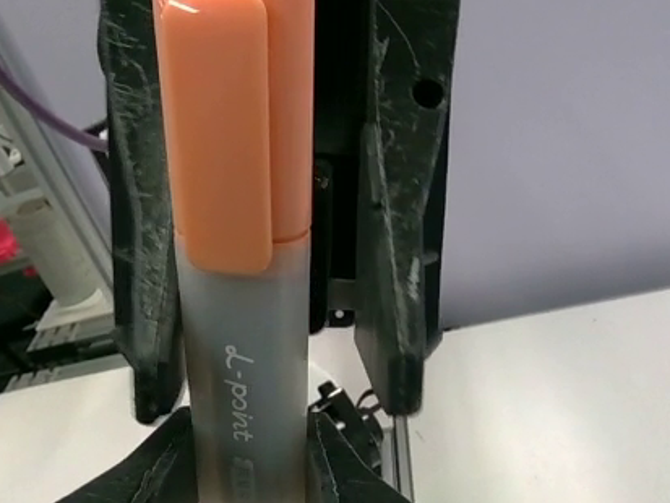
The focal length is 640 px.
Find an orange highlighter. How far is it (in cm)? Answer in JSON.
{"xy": [232, 15], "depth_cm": 8.9}
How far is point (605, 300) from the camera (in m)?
0.71
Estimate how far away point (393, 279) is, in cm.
12.0
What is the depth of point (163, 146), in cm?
13.8
